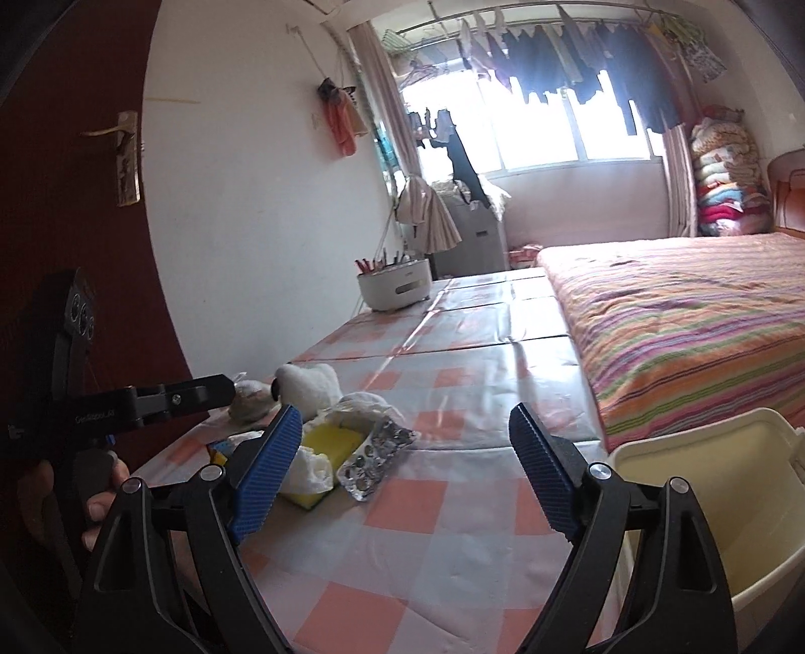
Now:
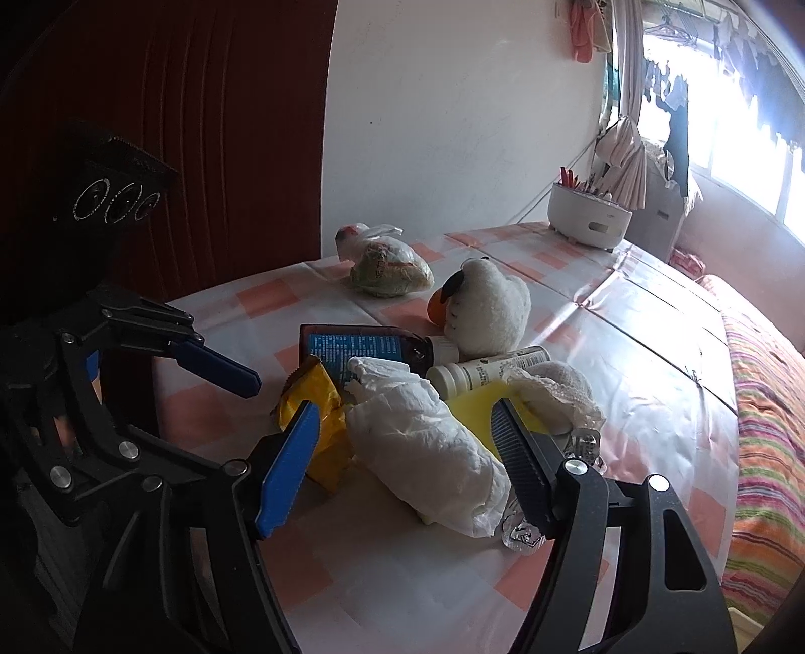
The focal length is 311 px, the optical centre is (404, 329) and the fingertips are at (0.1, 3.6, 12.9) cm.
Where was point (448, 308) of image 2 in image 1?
[279, 402]
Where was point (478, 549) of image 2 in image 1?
[345, 509]
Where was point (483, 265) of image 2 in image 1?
[283, 367]
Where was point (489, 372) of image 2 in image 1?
[315, 422]
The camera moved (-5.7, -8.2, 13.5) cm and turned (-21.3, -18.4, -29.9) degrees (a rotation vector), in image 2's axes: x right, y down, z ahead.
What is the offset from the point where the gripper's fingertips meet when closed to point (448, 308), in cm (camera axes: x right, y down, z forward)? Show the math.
In image 1: (279, 402)
Lens distortion: small
Corrected for the turn = (279, 402) rotated by (21.3, 18.4, 29.9) degrees = (392, 245)
Shift in y = 245 − 308 = -63 px
Pixels from centre = 245 − 329 = -84 px
Depth = (focal length × move down − pixels from centre × move ahead) / shift = (311 × (-8.2) − (-84) × 13.5) / (-63) = (-2550.2 − (-1134)) / (-63) = -1416.2 / (-63) = 22.5 cm
Right of the camera = (x − centre x) × depth / focal length = (448 − 404) × 22.5 / 311 = 3.2 cm
Down from the camera = (y − centre y) × depth / focal length = (308 − 329) × 22.5 / 311 = -1.5 cm
Offset = (right, down, depth) − fingertips = (3.2, -1.5, 22.5) − (0.1, 3.6, 12.9) = (3.1, -5.1, 9.6) cm
Between the fingers? no
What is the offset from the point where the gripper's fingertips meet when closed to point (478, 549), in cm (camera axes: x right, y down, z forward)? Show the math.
In image 1: (345, 509)
Lens distortion: too large to triangulate
Depth ≈ 13.2 cm
Right of the camera ≈ 4.0 cm
Down from the camera ≈ 11.8 cm
Offset = (right, down, depth) − fingertips = (4.0, 11.8, 13.2) − (0.1, 3.6, 12.9) = (3.9, 8.2, 0.3) cm
Between the fingers? no
